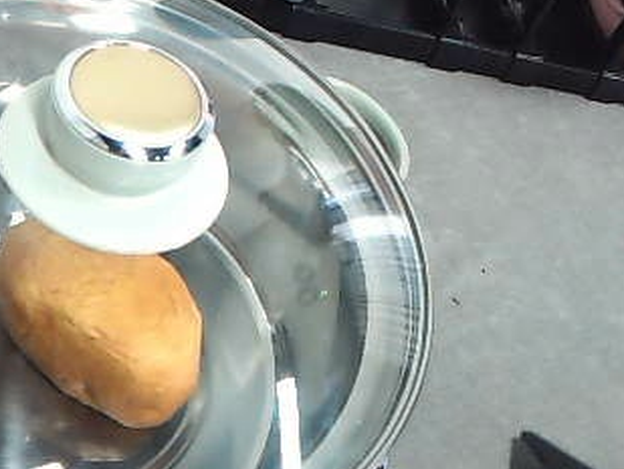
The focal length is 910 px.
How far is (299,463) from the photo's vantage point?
0.29 m

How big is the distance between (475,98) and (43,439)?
1.356ft

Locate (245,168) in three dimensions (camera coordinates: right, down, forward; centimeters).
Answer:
(-2.9, -2.8, 39.5)

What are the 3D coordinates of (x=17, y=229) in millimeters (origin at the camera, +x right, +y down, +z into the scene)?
(-111, -2, 338)

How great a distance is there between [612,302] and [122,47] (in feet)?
1.34

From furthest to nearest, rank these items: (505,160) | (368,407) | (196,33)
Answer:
(505,160), (196,33), (368,407)

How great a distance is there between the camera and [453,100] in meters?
0.65

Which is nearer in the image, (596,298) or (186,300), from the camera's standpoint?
(186,300)

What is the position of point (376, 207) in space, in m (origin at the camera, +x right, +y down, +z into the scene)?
(0.025, -0.011, 0.358)

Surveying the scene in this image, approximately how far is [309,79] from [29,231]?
12.8 cm

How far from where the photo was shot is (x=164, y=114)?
0.26m

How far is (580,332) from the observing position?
0.56 meters

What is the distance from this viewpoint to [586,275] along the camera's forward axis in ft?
1.93

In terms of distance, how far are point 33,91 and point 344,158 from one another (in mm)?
136

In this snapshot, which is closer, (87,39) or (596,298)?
(87,39)

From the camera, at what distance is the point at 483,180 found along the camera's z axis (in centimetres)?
60.8

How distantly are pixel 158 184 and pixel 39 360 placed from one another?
0.12m

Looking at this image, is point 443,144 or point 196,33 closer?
point 196,33

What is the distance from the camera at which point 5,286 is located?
0.33 m

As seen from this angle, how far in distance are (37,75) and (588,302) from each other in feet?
1.20

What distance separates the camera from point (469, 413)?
1.606 feet

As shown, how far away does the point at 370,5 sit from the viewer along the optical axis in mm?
659

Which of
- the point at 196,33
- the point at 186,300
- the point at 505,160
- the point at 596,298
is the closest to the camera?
the point at 186,300
